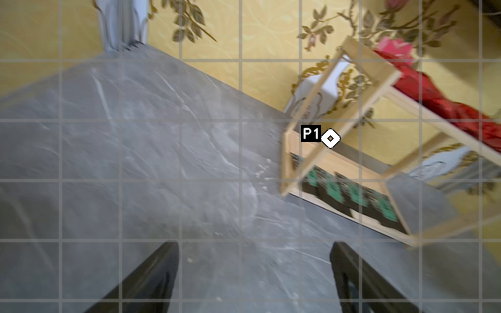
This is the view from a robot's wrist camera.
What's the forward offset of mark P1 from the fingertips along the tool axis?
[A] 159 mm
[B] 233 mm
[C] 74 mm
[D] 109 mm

A

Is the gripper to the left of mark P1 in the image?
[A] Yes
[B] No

A

